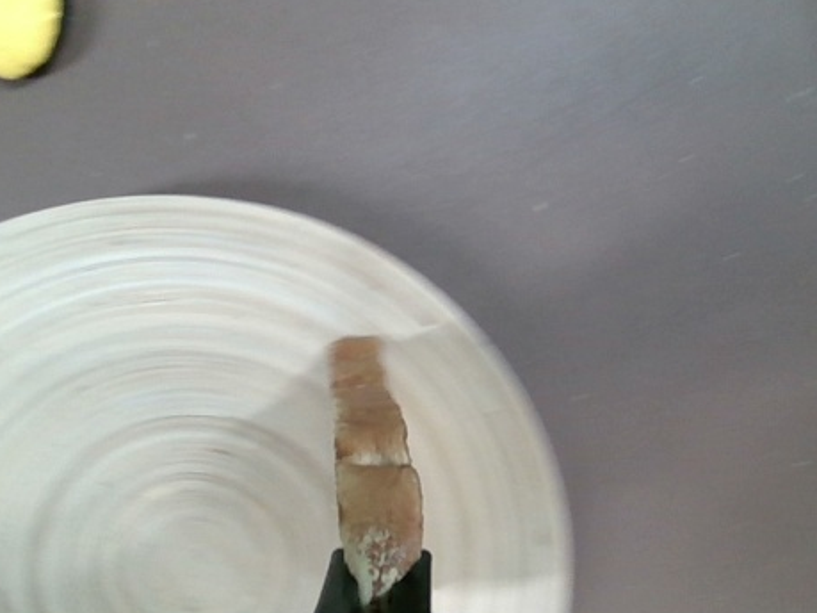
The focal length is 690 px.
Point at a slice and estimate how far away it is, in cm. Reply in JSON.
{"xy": [372, 458], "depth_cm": 15.5}
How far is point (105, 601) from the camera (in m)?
0.276
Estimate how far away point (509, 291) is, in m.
0.301
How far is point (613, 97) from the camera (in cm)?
29.6
